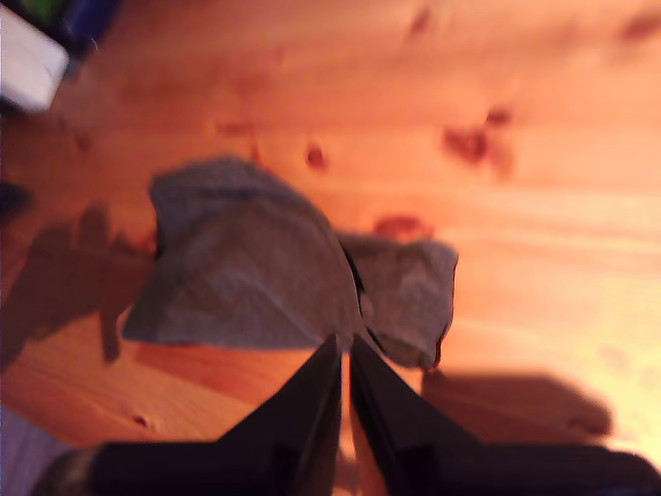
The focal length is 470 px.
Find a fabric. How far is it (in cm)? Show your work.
Location: (253, 273)
Opposite edges: (285, 347), (300, 196)
Size in pixels = sqrt((300 - 285)^2 + (347 - 196)^2) = 152 px
Actual size ≈ 12.3 cm
Depth = focal length * actual size / size in pixels = 470 * 12.3 / 152 = 38.0 cm
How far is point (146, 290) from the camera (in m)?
0.433
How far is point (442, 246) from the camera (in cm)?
32.9
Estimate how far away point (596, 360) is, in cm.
26.4
